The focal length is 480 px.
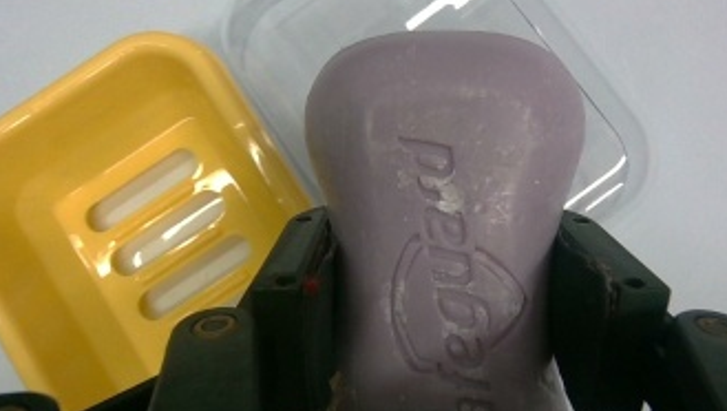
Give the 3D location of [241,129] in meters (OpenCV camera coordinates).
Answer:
(-0.033, -0.021, 0.136)

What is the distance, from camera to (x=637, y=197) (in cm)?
16.0

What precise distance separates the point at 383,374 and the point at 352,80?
0.044 m

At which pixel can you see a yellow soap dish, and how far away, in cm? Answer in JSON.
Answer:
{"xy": [58, 219], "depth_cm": 16.1}

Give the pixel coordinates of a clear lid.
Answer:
[566, 38]

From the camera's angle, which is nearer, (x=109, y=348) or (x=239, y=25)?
(x=109, y=348)

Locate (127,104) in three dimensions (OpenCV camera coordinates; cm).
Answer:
(-7.2, -3.1, 15.3)

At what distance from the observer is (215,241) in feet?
0.528

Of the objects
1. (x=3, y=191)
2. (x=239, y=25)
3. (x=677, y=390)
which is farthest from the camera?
(x=239, y=25)

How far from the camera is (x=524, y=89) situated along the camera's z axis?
0.231 feet

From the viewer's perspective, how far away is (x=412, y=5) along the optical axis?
17.2cm

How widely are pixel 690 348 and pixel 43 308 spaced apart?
0.161 meters

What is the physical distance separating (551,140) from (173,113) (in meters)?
0.128

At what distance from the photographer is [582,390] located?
6.9cm

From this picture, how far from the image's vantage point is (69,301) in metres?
0.152

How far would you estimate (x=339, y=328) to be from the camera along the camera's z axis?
77mm

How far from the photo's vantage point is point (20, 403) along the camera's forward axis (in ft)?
0.184

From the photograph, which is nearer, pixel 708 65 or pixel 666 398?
pixel 666 398

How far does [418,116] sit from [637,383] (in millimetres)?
51
